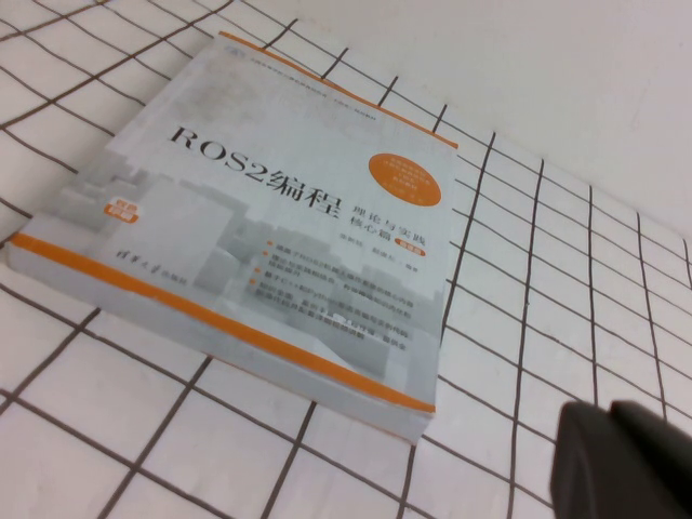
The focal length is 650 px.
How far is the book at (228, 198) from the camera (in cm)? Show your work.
Physical span: about 18.7 cm
Opposite edges: (107, 146), (443, 292)
Apparent span = sqrt((443 - 107)^2 + (292 - 146)^2) = 366 px
Distance from the camera = focal length * physical span / apparent span = 650 * 18.7 / 366 = 33.2 cm
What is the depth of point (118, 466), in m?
0.23
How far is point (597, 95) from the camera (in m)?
0.53
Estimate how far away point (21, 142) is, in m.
0.32
